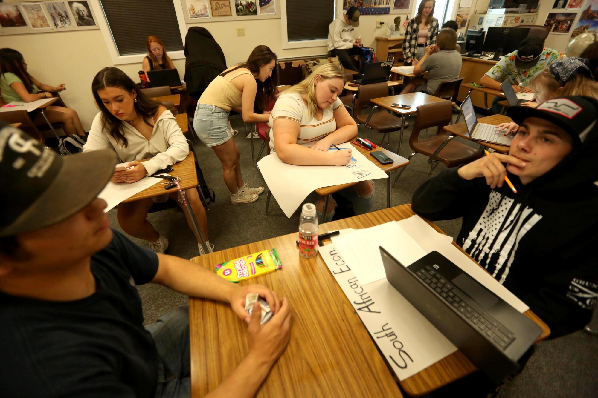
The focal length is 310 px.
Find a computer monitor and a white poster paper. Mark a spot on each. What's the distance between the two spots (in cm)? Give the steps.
Computer monitor: pixel (504, 40), depth ~ 311.5 cm
White poster paper: pixel (390, 319), depth ~ 65.2 cm
Difference in the image plane ~ 265.3 cm
Depth difference = 311.5 - 65.2 = 246.3 cm
Total distance = sqrt(difference in the image plane**2 + depth difference**2) = sqrt(265.3**2 + 246.3**2) = 362.0 cm
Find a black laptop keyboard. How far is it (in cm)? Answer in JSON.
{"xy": [467, 308], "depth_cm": 63.3}
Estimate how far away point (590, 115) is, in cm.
65.9
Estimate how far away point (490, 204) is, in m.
0.860
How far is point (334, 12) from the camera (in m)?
3.786
